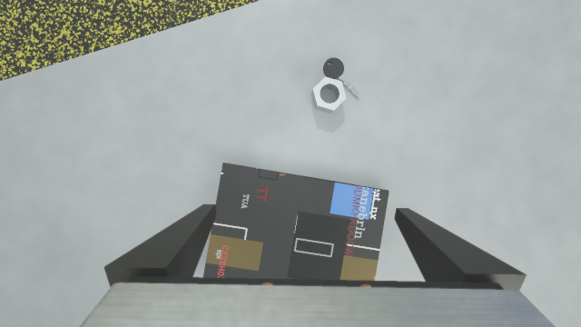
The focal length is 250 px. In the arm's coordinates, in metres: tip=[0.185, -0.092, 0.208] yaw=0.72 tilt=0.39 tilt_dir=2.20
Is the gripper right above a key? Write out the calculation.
Key: pixel (338, 74)
Going straight down, the gripper lands at: (294, 191)
Offset right in the image ~ 0.046 m
Offset up in the image ~ 0.131 m
Image right, in the arm's axes = (cos(yaw), sin(yaw)) = (cos(0.72), sin(0.72)) = (0.752, 0.659)
Image up, in the arm's axes = (-sin(yaw), cos(yaw)) = (-0.659, 0.752)
Move = offset right * image right + offset up * image up = 0.046 * (0.752, 0.659) + 0.131 * (-0.659, 0.752) = (-0.052, 0.129) m
Target = tip + move = (0.185, -0.092) + (-0.052, 0.129) = (0.133, 0.037) m
Length of the move = sqrt((-0.052)**2 + 0.129**2) = 0.139 m
Lined up (within 0.02 m)? 0.139 >= 0.02, so no
